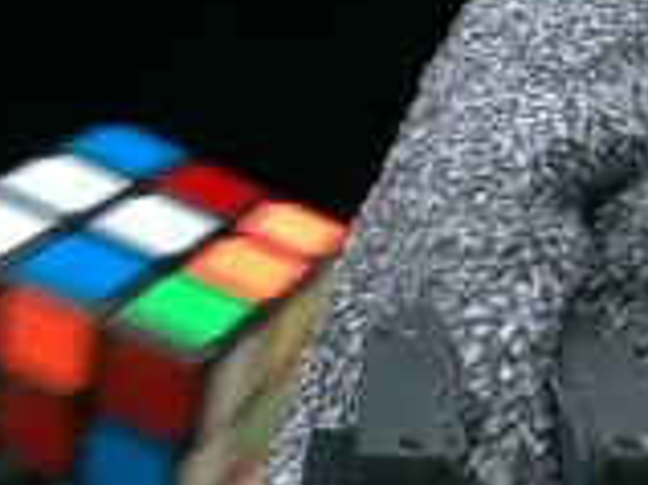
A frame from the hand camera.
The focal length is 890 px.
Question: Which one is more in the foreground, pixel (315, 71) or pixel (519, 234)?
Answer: pixel (519, 234)

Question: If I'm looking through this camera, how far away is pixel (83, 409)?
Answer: 14.3 cm

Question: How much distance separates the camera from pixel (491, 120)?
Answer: 10.6 cm

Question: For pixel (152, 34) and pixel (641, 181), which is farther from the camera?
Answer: pixel (152, 34)

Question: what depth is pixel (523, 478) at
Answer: 7.8 cm

